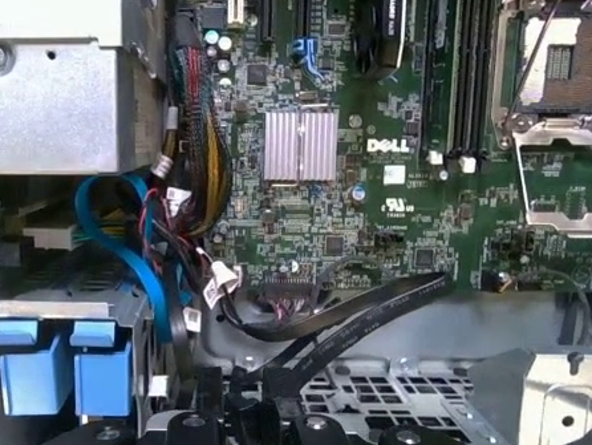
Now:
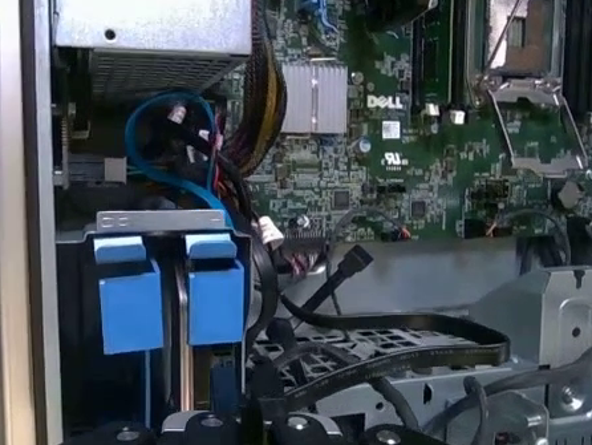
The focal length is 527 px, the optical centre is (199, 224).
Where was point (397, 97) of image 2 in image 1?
[403, 140]
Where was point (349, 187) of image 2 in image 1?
[344, 234]
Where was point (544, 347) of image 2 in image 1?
[524, 434]
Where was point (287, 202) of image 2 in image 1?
[275, 247]
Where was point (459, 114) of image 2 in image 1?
[470, 162]
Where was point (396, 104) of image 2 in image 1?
[401, 147]
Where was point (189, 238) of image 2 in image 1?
[77, 325]
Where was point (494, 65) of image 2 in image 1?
[527, 102]
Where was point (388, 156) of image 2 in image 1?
[390, 202]
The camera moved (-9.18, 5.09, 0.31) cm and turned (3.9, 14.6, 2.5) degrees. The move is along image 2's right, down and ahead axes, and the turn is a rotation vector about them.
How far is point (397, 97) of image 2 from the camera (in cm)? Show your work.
Same point in image 1: (403, 140)
Lens distortion: small
Corrected for the turn = (403, 140) rotated by (-3.9, -14.6, -2.5) degrees = (256, 175)
Parallax in x = 256 - 397 = -141 px
Pixels from centre = 256 - 199 = 57 px
Depth = (focal length * move right - pixels from centre * move ahead) / parallax = (527 * (-9.18) - 57 * 0.31) / (-141) = (-4837.86 - 17.67) / (-141) = -4855.53 / (-141) = 34.4 cm
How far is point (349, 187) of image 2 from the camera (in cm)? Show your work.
Same point in image 1: (344, 234)
Lens distortion: small
Corrected for the turn = (344, 234) rotated by (-3.9, -14.6, -2.5) degrees = (207, 266)
Parallax in x = 207 - 349 = -142 px
Pixels from centre = 207 - 199 = 8 px
Depth = (focal length * move right - pixels from centre * move ahead) / parallax = (527 * (-9.18) - 8 * 0.31) / (-142) = (-4837.86 - 2.48) / (-142) = -4840.34 / (-142) = 34.1 cm
